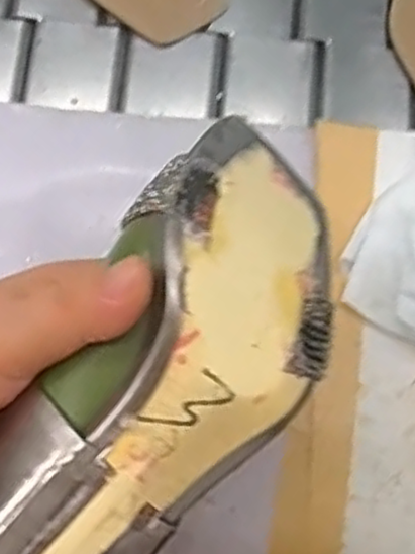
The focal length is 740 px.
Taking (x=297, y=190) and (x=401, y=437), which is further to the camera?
(x=401, y=437)

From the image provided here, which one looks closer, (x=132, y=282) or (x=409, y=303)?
(x=132, y=282)

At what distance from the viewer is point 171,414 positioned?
0.24 meters

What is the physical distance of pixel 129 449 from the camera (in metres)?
0.24

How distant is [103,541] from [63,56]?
1.110ft

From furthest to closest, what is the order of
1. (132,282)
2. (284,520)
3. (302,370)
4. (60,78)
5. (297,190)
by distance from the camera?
(60,78) > (284,520) > (297,190) > (302,370) > (132,282)

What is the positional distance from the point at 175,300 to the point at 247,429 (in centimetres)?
4.9

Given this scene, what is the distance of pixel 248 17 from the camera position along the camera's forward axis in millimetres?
491

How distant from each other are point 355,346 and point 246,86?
0.19 m

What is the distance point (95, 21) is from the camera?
48.7 cm

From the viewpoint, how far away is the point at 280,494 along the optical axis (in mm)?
368

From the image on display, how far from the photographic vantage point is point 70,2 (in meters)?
0.49

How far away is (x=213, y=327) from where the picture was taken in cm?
23.8

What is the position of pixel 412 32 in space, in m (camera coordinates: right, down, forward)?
(0.134, -0.160, 0.490)

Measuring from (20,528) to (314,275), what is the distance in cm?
13.5

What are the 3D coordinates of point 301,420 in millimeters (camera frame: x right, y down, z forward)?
(47, 72, 377)

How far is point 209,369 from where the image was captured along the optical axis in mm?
237

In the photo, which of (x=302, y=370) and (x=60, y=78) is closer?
(x=302, y=370)

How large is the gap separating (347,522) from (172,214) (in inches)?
8.12

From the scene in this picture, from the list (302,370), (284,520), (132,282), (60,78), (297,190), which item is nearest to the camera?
(132,282)

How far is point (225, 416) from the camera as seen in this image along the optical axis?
240 millimetres

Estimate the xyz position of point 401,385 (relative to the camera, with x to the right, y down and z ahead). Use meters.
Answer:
(0.098, 0.055, 0.384)

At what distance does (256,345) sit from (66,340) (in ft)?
0.20
